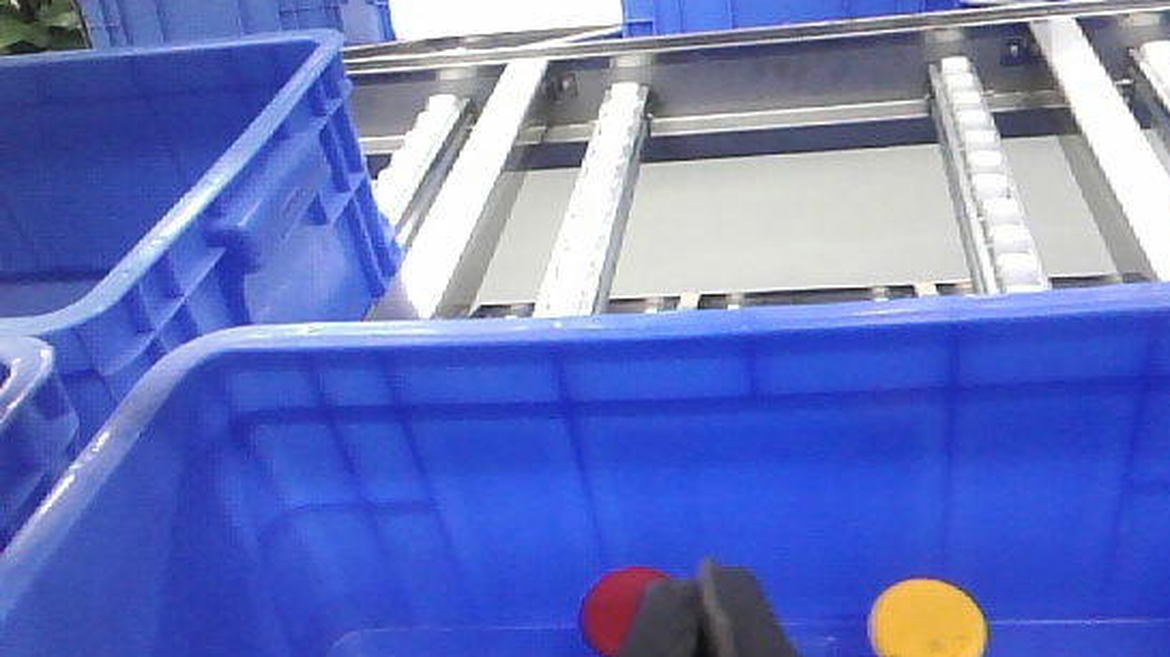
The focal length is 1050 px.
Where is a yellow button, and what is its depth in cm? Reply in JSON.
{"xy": [928, 632], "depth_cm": 35.8}
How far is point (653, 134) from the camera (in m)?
1.034
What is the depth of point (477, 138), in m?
0.899
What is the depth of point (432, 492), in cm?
42.6
